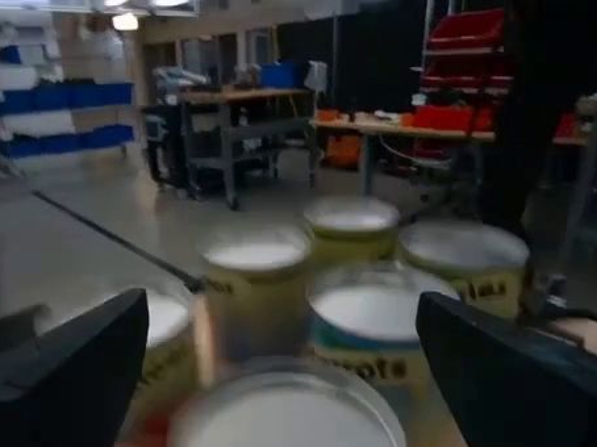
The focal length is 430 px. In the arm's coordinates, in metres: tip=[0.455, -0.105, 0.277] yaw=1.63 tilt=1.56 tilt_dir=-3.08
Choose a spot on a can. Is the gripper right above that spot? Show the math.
Can: pixel (468, 251)
Going straight down, the gripper lands at: (284, 444)
Gap right in the picture: about 0.110 m
Gap up in the picture: about 0.124 m
Picture right, in the arm's axes = (cos(yaw), sin(yaw)) = (cos(1.63), sin(1.63)) = (-0.059, 0.998)
Picture up, in the arm's axes = (-sin(yaw), cos(yaw)) = (-0.998, -0.059)
Move = gap right * picture right + gap up * picture up = 0.110 * (-0.059, 0.998) + 0.124 * (-0.998, -0.059) = (-0.130, 0.102) m
Goal = tip + move = (0.455, -0.105) + (-0.130, 0.102) = (0.325, -0.003) m
Distance to move = sqrt((-0.130)^2 + 0.102^2) = 0.165 m
Lined up (within 0.02 m)? 0.165 >= 0.02, so no
